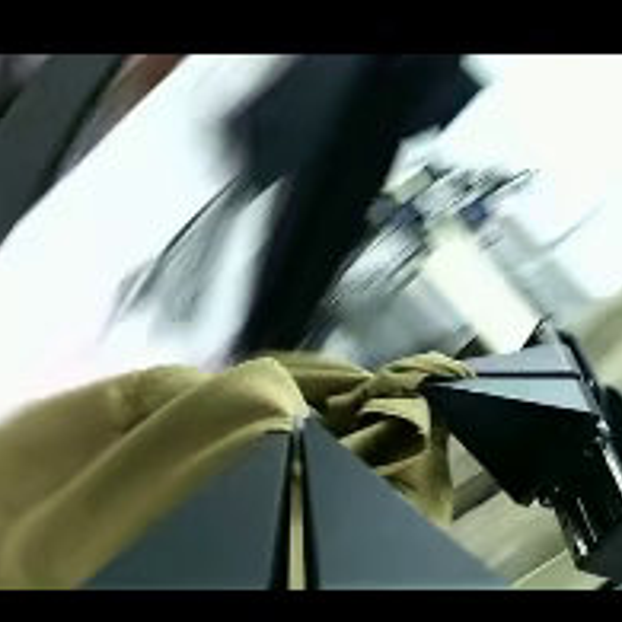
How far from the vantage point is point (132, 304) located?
1130 mm

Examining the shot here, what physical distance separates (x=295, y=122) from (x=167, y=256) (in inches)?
10.89

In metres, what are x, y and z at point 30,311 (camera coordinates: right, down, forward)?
(-0.371, 0.000, 0.998)

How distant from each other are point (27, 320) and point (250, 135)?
14.82 inches

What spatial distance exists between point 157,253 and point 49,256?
0.150 m

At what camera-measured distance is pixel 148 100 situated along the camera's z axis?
97.8 centimetres

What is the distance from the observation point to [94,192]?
3.381 feet

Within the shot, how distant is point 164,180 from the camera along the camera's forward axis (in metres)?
1.033

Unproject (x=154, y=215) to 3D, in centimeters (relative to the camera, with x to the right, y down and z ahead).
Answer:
(-21.7, -13.3, 105.8)

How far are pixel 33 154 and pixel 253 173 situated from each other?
288 millimetres

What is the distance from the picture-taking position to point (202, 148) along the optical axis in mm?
1007

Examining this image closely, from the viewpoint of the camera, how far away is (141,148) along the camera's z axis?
1009mm

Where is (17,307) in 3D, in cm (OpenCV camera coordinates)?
(-38.4, -0.4, 98.6)

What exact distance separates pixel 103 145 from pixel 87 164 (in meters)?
0.034

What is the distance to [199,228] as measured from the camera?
1.077m

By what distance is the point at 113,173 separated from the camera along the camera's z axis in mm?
1023

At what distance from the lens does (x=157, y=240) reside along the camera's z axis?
3.539 feet

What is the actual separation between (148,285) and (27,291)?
0.175m
